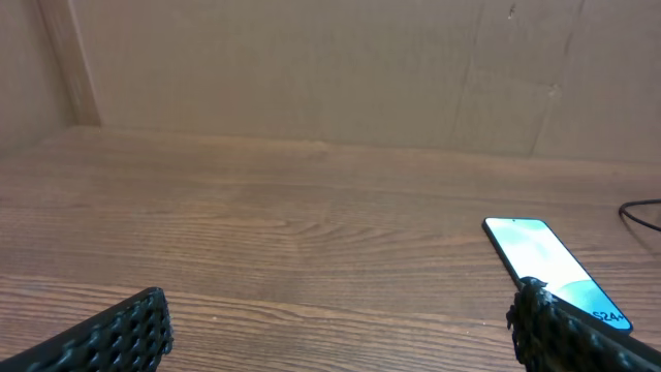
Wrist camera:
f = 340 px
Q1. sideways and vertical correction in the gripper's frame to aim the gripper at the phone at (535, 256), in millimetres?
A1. Right: 218 mm, then down: 151 mm.

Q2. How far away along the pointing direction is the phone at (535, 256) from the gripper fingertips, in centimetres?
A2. 21.5 cm.

